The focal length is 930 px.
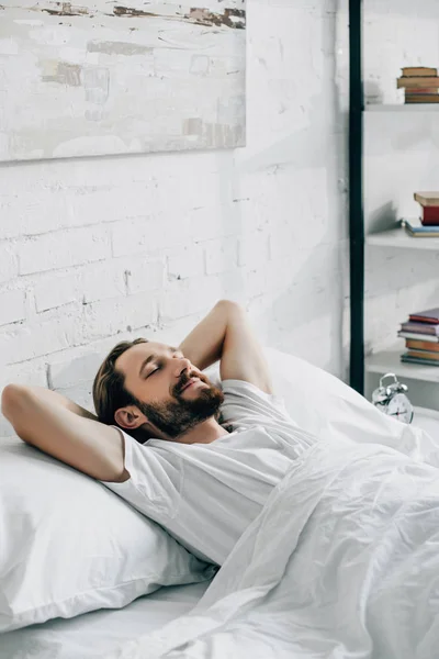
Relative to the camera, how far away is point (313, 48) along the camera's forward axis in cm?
281

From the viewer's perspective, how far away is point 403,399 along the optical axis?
2615mm

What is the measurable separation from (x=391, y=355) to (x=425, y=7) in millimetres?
1189

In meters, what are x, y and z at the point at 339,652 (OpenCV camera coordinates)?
(0.17, 0.45, 1.30)

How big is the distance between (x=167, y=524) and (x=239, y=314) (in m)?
0.71

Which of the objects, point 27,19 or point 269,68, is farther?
point 269,68

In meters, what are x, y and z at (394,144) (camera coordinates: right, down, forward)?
(0.60, -0.64, 3.22)

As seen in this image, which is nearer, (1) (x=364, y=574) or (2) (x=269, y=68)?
(1) (x=364, y=574)

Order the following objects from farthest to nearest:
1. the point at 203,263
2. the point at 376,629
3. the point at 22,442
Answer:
the point at 203,263, the point at 22,442, the point at 376,629

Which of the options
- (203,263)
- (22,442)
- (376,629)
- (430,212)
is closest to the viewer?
(376,629)

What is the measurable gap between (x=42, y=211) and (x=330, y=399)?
31.7 inches

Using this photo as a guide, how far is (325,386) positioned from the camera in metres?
2.27

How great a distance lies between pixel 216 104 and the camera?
7.97 feet

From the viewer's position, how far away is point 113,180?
219 cm

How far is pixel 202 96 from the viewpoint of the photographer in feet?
7.80

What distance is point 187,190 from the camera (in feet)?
7.94

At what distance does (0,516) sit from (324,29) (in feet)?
6.32

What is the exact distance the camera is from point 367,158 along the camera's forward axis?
10.2ft

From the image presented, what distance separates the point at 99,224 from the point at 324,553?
0.99 m

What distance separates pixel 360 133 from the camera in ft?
9.74

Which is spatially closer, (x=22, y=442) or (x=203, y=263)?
(x=22, y=442)

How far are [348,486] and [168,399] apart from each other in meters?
0.42

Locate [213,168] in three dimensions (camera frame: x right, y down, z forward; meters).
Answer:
(-0.02, -0.43, 2.50)
